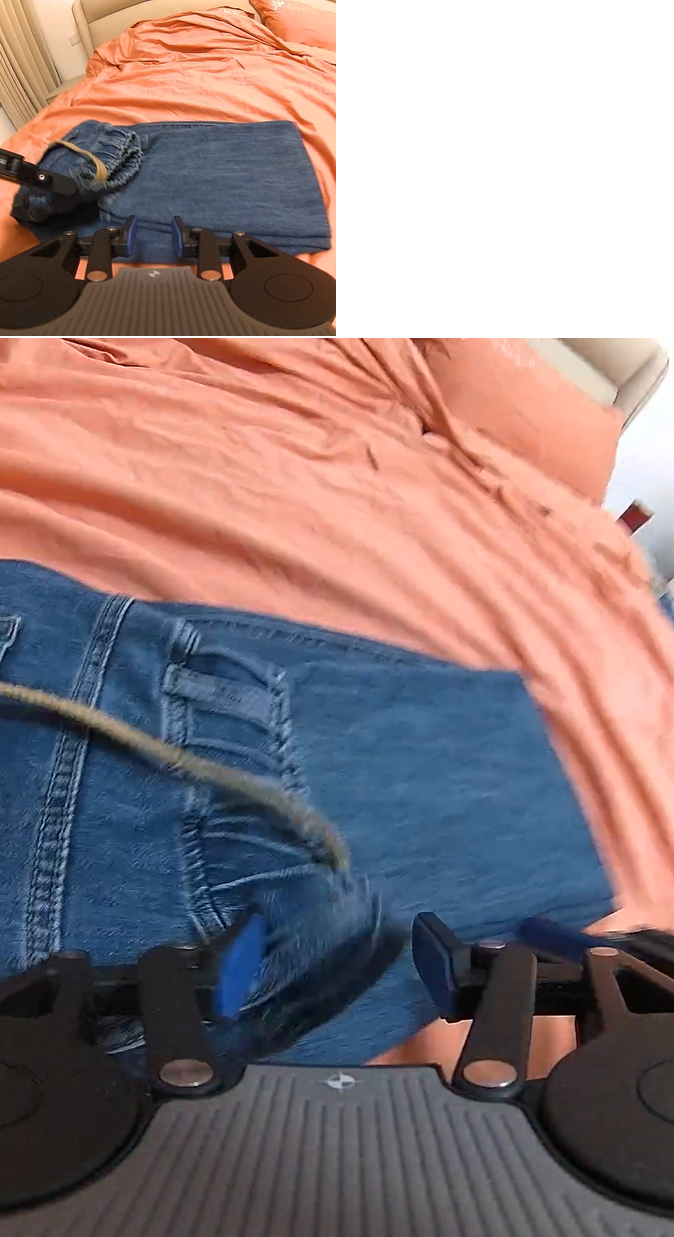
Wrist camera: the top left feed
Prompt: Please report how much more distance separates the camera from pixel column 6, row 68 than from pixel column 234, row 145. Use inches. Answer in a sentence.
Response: Measured from the camera, pixel column 6, row 68 sits behind pixel column 234, row 145 by 22.5 inches.

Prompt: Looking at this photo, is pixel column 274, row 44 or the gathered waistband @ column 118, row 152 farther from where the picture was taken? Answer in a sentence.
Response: Of pixel column 274, row 44 and the gathered waistband @ column 118, row 152, the more remote from the camera is pixel column 274, row 44.

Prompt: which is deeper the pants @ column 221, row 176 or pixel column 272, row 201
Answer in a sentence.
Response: Of the pants @ column 221, row 176 and pixel column 272, row 201, the camera is farther from the pants @ column 221, row 176.

